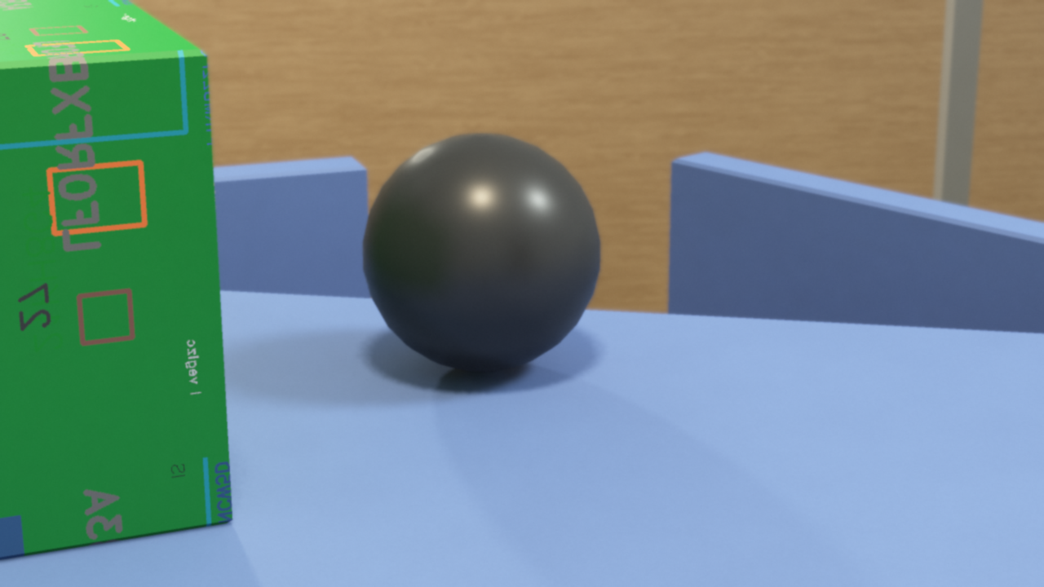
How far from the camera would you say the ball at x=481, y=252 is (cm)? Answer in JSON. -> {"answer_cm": 29.8}
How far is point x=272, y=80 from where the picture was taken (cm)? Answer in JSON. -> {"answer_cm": 424.1}
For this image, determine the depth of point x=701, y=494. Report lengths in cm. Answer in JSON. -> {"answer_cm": 26.9}
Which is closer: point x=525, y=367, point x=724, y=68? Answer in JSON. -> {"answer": "point x=525, y=367"}
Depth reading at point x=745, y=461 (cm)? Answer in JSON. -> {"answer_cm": 28.2}
